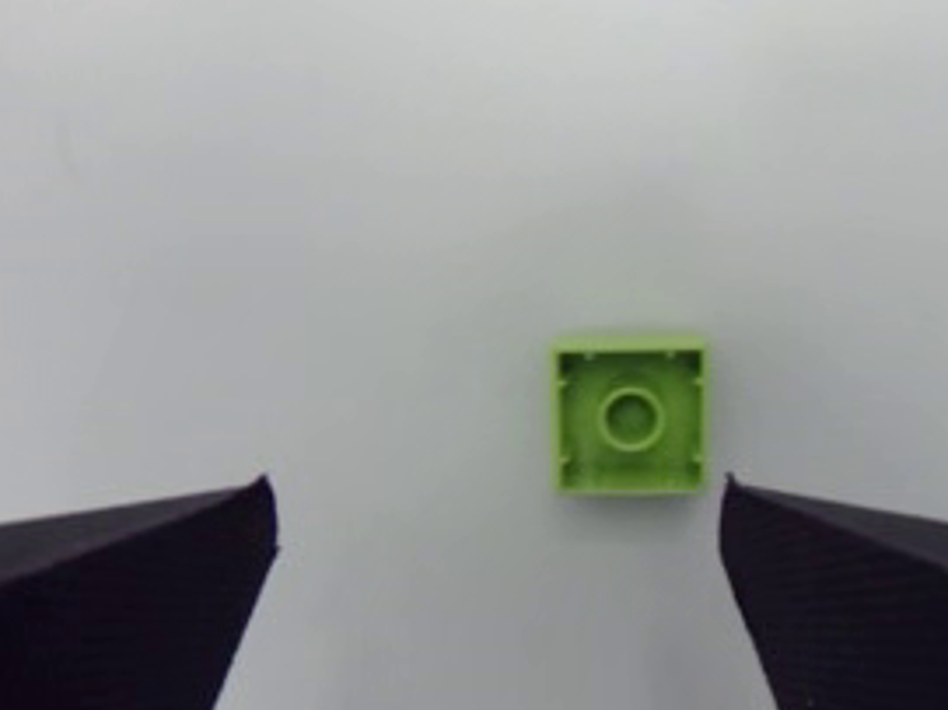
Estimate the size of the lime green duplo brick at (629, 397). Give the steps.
Real span ≈ 3.2 cm
Opposite edges: (629, 337), (629, 491)
Span in pixels = 491 - 337 = 154 px
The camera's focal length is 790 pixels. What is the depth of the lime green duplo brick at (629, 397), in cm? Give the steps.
Depth = focal length * real span / span in pixels = 790 * 3.2 / 154 = 16.4 cm
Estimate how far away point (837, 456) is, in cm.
17.1
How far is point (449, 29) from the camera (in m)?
0.177
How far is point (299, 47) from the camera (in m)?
0.184
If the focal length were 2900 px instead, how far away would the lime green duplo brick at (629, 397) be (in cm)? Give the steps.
Depth = focal length * real span / span in pixels = 2900 * 3.2 / 154 = 60.3 cm
